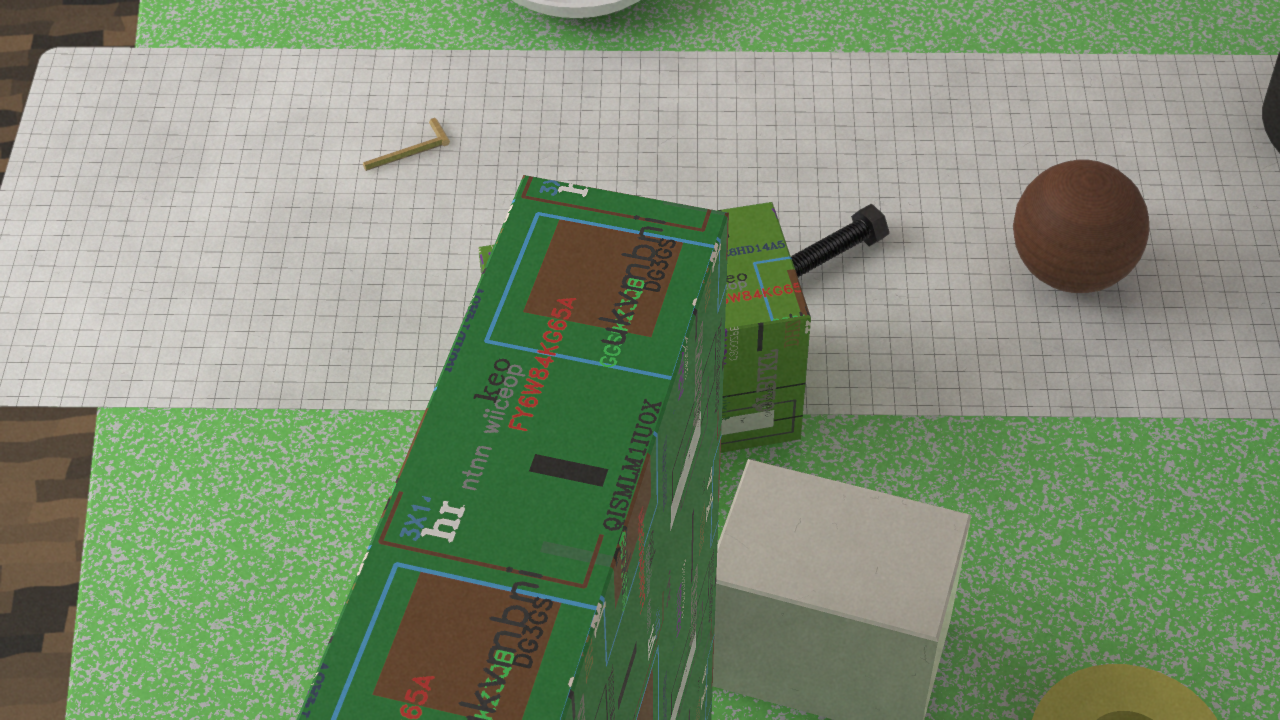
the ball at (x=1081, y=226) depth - 0.84m.
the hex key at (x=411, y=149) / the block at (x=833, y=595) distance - 0.34m.
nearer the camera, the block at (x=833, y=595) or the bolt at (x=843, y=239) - The block.
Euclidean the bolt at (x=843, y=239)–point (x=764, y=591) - 0.23m.
